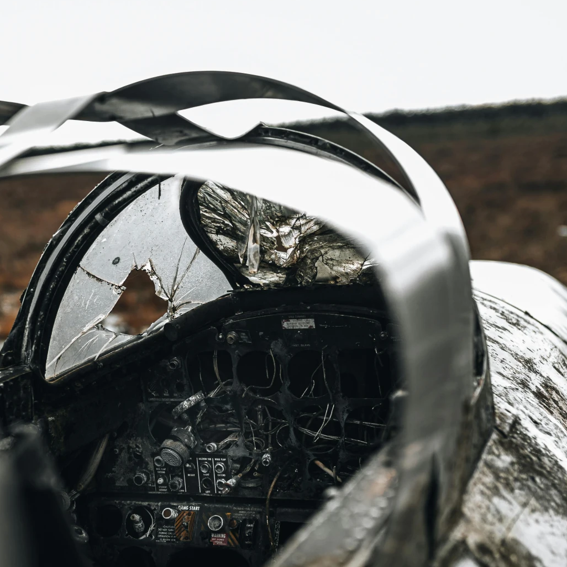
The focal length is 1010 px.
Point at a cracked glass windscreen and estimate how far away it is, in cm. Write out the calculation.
Pixel: (187, 268)
Opposite edges: (59, 307), (327, 226)
Span in the image = sqrt((327 - 59)**2 + (307 - 226)**2) = 280 px
True span ~ 55.6 cm
Distance from the camera = focal length * true span / span in the image = 1010 * 55.6 / 280 = 200.6 cm
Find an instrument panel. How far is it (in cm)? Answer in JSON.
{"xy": [237, 449], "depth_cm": 194.8}
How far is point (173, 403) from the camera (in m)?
1.973
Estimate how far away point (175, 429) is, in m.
1.968
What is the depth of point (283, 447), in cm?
194.0
